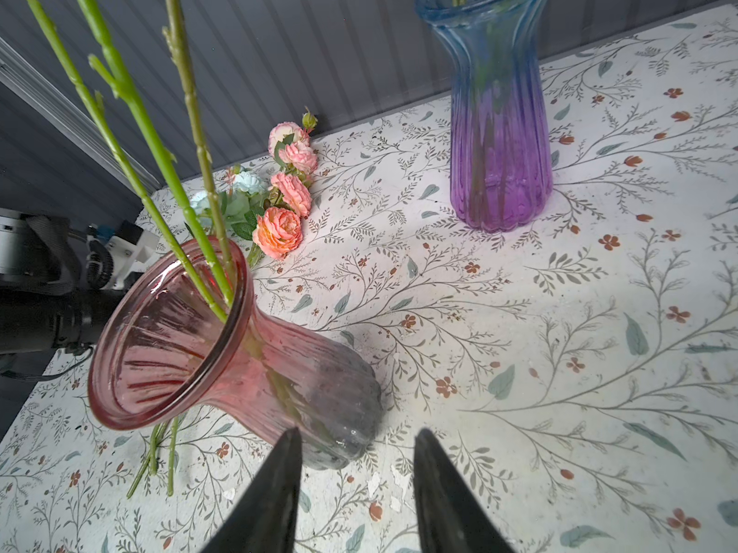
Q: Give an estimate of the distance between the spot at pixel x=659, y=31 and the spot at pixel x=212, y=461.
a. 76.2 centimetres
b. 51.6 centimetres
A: a. 76.2 centimetres
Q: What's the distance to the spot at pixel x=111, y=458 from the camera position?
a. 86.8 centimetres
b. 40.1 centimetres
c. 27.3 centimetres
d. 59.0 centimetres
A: b. 40.1 centimetres
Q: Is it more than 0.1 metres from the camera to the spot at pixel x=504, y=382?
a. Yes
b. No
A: a. Yes
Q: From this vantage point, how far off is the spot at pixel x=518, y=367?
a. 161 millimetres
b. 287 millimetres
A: b. 287 millimetres
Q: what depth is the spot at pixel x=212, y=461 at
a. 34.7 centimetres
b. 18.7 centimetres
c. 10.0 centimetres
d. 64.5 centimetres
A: a. 34.7 centimetres
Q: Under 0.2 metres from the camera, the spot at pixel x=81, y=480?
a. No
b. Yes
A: a. No
